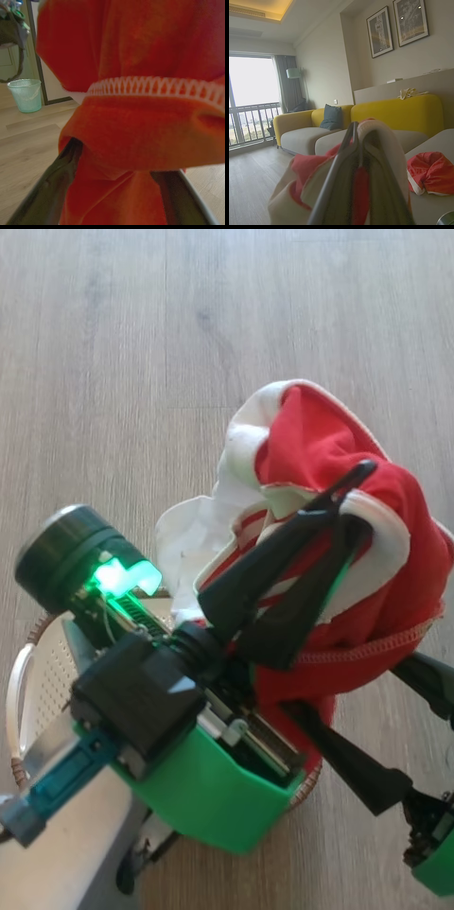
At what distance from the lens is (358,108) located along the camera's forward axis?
6.441 ft

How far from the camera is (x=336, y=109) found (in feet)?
6.97

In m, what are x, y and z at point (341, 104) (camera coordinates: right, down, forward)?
(-0.006, -0.140, 2.724)

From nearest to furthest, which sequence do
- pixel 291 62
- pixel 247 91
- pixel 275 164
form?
pixel 275 164
pixel 247 91
pixel 291 62

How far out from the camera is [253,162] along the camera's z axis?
2.46 metres

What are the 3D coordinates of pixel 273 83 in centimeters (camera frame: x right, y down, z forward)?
(-148.4, -63.4, 361.0)

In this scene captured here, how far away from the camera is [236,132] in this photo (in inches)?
125.68

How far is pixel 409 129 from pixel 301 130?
1681 millimetres

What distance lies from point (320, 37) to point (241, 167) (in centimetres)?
245.4

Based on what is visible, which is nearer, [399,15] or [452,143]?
[452,143]

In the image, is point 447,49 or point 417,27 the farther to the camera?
point 417,27

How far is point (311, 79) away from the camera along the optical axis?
3.43m

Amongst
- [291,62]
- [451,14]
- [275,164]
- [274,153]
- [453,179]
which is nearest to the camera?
[453,179]

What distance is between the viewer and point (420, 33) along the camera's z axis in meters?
1.68

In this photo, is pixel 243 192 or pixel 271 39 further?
pixel 271 39

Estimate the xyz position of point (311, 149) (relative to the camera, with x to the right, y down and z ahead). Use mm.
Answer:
(-349, 432, 1894)

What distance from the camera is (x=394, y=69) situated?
6.807 feet

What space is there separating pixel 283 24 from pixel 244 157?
2.46 m

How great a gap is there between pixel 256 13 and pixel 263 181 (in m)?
2.48

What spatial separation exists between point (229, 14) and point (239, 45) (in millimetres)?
811

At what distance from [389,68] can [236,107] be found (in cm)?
292.0

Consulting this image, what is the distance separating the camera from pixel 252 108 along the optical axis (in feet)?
11.01

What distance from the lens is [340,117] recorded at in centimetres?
210.5
